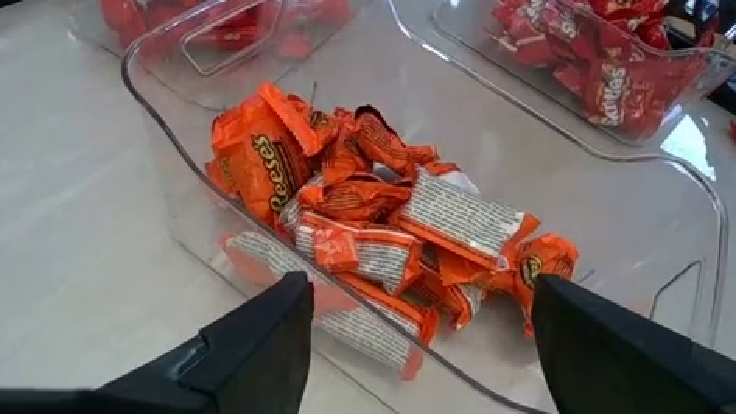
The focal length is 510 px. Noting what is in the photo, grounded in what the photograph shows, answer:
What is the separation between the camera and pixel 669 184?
428 mm

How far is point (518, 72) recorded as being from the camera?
1.497 ft

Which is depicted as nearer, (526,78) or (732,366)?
(732,366)

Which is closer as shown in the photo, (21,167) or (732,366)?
(732,366)

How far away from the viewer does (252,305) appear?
0.087 m

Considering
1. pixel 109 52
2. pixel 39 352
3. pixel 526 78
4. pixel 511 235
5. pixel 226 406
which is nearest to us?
pixel 226 406

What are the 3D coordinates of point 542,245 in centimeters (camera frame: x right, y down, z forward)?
(10.7, 2.3, 31.0)

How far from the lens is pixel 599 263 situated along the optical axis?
0.350m

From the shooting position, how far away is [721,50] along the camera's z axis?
1.269 feet

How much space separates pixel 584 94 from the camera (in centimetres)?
43.2

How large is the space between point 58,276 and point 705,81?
18.52 inches

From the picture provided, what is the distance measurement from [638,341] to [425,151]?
248mm

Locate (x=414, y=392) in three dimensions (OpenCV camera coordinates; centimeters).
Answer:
(2.4, 9.5, 25.6)

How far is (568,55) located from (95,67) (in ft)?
1.187

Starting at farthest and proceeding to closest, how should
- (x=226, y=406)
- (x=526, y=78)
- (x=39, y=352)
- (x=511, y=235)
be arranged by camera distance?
1. (x=526, y=78)
2. (x=511, y=235)
3. (x=39, y=352)
4. (x=226, y=406)

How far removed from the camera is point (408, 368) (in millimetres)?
249

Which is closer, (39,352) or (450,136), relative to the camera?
(39,352)

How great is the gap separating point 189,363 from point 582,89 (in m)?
0.436

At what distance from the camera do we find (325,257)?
0.821 feet

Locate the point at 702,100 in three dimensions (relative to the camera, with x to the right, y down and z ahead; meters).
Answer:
(0.352, -0.112, 0.530)

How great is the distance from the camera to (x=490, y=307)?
0.305 metres

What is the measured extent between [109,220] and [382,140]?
0.523 ft

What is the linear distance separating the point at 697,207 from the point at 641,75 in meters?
0.121
